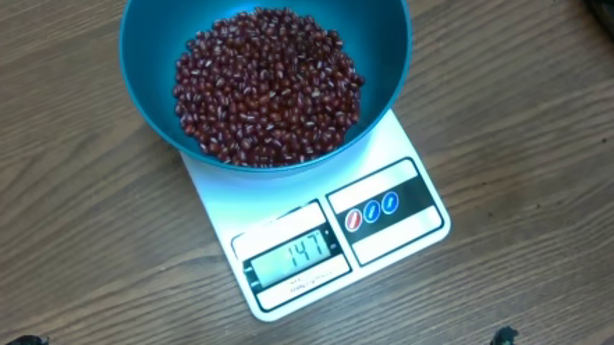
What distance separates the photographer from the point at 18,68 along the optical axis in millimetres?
364

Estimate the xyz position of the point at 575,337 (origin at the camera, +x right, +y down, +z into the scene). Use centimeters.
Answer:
(18.5, 11.4, 31.7)

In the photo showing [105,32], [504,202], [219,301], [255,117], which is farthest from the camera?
[105,32]

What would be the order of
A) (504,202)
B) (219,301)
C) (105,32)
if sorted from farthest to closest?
(105,32) → (504,202) → (219,301)

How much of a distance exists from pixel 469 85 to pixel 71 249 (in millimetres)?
332

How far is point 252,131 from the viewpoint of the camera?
29.0cm

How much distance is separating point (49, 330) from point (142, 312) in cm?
6.8

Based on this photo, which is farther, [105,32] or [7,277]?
[105,32]

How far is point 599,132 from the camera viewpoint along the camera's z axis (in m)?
0.36

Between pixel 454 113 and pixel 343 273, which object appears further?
pixel 454 113

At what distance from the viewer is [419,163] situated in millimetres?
329

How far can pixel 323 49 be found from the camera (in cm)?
32.2

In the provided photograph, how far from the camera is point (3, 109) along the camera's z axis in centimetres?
35.2

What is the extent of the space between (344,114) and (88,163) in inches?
7.88

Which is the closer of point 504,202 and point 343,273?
point 343,273

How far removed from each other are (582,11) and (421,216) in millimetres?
233

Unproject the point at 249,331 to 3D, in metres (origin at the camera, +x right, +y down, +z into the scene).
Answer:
(-0.040, 0.112, 0.308)

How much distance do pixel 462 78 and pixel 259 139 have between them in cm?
18.4

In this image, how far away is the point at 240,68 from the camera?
30.9 cm

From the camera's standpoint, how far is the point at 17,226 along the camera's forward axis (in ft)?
1.06

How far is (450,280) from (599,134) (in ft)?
0.54

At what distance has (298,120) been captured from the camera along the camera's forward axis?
295 millimetres

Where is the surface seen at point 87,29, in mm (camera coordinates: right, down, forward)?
(-187, -121, 377)
